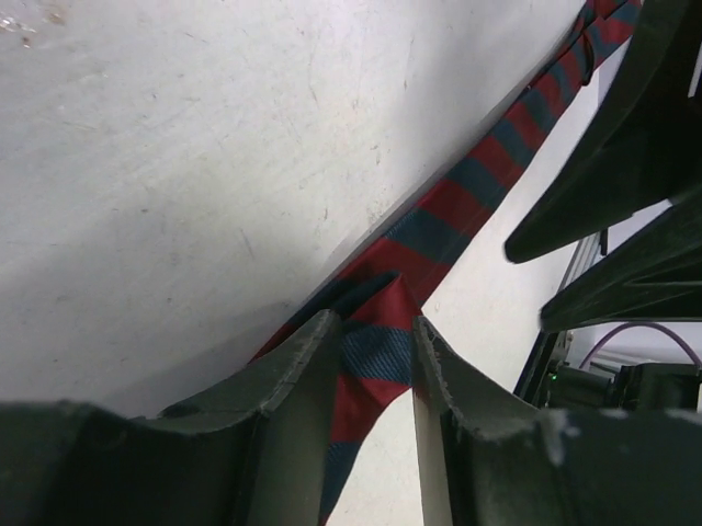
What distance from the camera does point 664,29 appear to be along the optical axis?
15.0 cm

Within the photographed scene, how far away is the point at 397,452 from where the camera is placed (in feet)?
0.787

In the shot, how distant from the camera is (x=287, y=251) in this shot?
15.6 cm

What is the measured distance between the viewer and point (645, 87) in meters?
0.159

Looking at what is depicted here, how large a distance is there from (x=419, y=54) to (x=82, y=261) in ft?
0.519

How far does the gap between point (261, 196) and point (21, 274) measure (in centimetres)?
6.4

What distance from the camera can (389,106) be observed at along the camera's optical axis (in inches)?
7.50

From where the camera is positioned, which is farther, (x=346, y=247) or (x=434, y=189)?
(x=434, y=189)

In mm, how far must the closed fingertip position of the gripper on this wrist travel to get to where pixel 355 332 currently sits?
13

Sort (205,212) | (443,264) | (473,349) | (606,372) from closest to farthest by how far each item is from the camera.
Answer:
(205,212) → (443,264) → (473,349) → (606,372)

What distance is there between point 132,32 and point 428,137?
140 millimetres

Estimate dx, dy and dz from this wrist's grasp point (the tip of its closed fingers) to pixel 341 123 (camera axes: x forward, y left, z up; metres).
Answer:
(0.019, 0.010, 0.068)

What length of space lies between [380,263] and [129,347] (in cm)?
9.9

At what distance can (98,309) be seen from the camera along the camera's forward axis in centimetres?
11.0

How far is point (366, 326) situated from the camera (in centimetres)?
16.3

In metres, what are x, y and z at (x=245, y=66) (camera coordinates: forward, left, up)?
(0.133, 0.029, 0.054)

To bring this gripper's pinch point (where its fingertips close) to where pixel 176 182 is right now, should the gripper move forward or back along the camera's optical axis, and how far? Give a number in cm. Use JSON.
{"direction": "back", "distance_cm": 2.8}

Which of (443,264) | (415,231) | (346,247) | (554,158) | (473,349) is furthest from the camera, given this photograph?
(554,158)

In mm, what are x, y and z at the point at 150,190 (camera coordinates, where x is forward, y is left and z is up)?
(116, 47, 17)

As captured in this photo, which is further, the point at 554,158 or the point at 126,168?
the point at 554,158

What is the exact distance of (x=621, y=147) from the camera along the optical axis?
17.5 cm

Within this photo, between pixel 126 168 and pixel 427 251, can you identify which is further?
pixel 427 251

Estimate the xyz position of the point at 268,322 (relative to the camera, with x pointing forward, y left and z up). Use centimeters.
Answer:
(15.3, 2.6, -1.9)

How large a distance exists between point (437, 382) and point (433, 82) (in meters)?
0.167

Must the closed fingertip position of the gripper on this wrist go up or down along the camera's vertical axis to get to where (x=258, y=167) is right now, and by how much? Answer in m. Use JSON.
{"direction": "up", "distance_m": 0.047}

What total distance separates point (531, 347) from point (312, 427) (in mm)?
375

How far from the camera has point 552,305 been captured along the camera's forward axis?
180 millimetres
